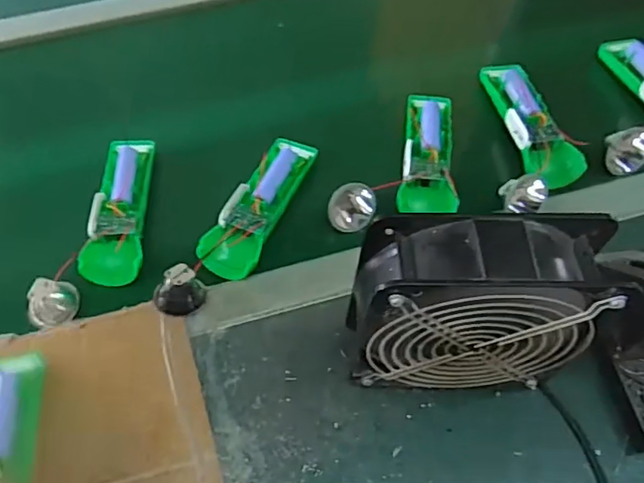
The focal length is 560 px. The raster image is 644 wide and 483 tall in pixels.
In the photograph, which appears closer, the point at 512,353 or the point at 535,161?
the point at 512,353

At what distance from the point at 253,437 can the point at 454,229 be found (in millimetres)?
203

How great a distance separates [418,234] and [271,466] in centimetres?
19.2

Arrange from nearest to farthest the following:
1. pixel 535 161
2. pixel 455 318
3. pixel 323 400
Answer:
pixel 455 318
pixel 323 400
pixel 535 161

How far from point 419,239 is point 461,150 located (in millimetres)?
335

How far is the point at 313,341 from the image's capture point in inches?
17.41

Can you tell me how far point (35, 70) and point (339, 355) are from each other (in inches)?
24.17

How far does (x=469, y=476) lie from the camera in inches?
15.36

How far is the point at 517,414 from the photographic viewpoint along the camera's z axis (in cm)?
41.4

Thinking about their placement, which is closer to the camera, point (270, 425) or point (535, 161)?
point (270, 425)

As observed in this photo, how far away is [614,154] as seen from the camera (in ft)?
1.731

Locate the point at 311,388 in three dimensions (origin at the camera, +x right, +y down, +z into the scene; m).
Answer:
(-0.009, 0.113, 0.421)

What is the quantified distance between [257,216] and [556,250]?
23.7cm

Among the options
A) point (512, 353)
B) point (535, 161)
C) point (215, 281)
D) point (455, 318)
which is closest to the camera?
point (455, 318)

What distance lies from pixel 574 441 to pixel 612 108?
335mm

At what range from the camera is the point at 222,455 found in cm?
38.1

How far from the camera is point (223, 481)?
0.370 metres

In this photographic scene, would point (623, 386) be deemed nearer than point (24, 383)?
No

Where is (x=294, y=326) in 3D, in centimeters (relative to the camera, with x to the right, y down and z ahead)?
(-2.3, 7.0, 44.9)

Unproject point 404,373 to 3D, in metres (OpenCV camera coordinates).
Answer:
(0.056, 0.093, 0.393)

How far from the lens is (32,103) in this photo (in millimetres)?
774

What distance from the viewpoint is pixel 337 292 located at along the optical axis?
0.462 metres

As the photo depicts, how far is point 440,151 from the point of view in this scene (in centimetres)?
53.0
